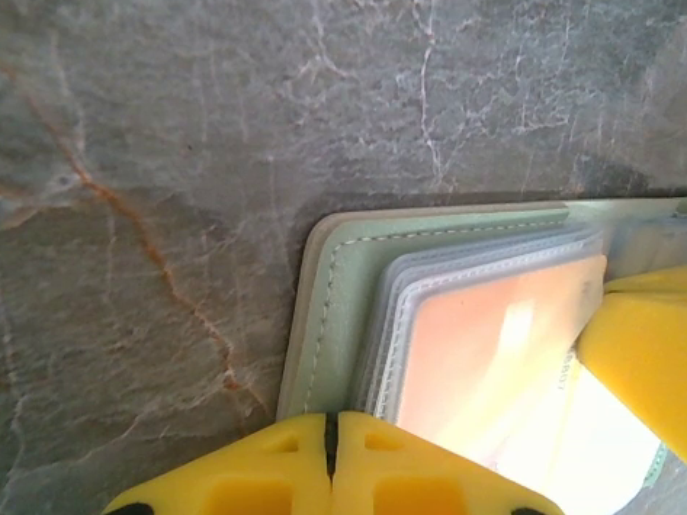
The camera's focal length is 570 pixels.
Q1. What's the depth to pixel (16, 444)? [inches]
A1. Looks like 2.6 in.

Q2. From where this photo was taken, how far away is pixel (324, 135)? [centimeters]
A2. The depth is 7.4 cm.

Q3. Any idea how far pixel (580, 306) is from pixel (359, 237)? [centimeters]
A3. About 5.9 cm, straight-line.

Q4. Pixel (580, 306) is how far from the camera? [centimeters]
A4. Depth: 11.7 cm.

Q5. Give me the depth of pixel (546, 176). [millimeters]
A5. Roughly 106 mm.

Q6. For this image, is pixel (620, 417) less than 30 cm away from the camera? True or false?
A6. True.

